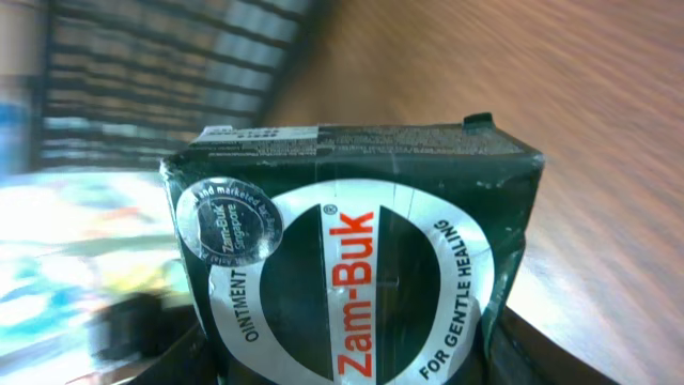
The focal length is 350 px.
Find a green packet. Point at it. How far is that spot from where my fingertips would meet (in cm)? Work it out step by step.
Where the fingertips would meet: at (338, 318), depth ≈ 9.5 cm
Green packet: at (350, 225), depth ≈ 6.6 cm
Ahead = object depth - fingertip depth = 6.6 - 9.5 = -2.9 cm
Right of the fingertips ≈ 0.2 cm
Down from the fingertips ≈ -2.8 cm
Straight-line distance = √(ahead² + right² + down²) = √((-2.9)² + 0.2² + (-2.8)²) = 4.0 cm
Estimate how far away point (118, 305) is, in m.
0.487
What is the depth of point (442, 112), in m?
0.286
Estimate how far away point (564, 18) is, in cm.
22.1
